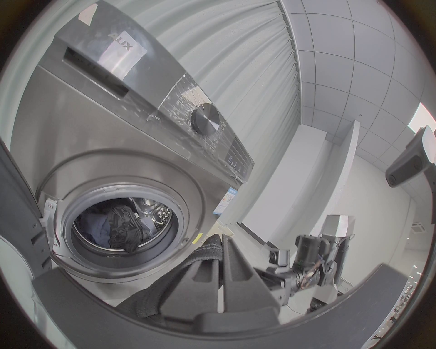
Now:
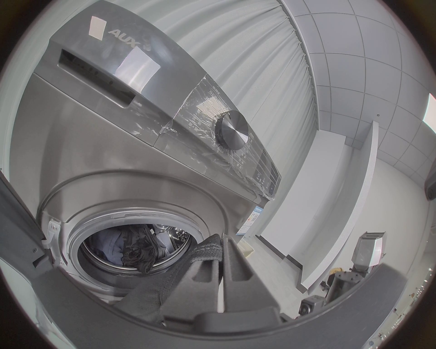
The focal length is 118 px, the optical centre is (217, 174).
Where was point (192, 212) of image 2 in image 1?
[172, 189]
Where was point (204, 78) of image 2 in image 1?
[183, 76]
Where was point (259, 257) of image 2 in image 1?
[240, 242]
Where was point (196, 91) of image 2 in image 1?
[177, 87]
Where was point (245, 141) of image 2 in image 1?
[216, 128]
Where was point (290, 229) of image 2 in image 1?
[269, 217]
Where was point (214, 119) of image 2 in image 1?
[191, 110]
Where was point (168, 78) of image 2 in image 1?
[155, 76]
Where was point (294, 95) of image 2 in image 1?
[278, 89]
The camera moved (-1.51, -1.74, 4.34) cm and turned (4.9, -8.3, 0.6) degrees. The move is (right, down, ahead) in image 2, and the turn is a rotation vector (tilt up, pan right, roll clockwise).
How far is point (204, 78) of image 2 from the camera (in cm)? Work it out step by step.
Match in image 1: (183, 76)
Lens distortion: too large to triangulate
Estimated depth ≈ 12.7 cm
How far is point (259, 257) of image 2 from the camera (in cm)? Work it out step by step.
Match in image 1: (240, 242)
Lens distortion: too large to triangulate
Estimated depth ≈ 151.6 cm
